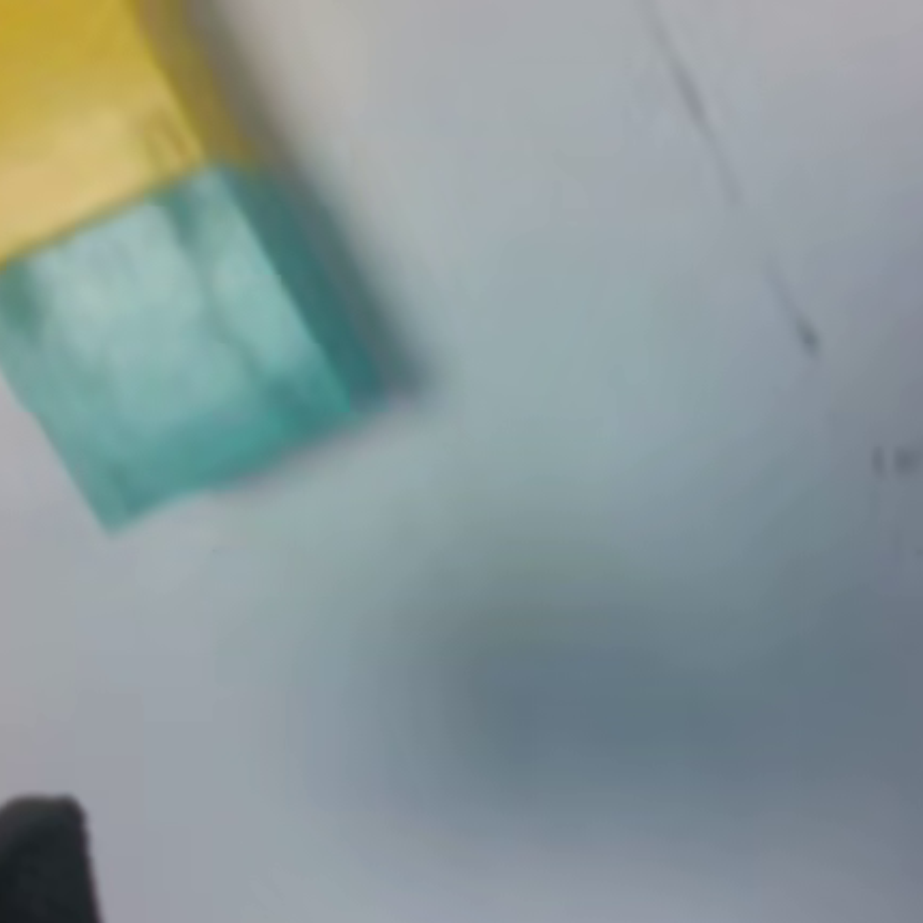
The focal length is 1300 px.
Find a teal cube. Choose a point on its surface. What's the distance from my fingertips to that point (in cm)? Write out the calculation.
Where the fingertips would meet: pixel (518, 842), depth ≈ 12.0 cm
Teal cube: pixel (179, 344), depth ≈ 17.3 cm
Ahead = object depth - fingertip depth = 17.3 - 12.0 = 5.3 cm
Right of the fingertips ≈ -4.4 cm
Down from the fingertips ≈ -5.3 cm
Total distance = √(ahead² + right² + down²) = √(5.3² + (-4.4)² + (-5.3)²) = 8.7 cm
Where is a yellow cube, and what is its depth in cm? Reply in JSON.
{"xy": [11, 119], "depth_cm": 16.4}
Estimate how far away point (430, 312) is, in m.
0.203
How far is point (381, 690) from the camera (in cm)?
21.6
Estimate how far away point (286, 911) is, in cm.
22.5
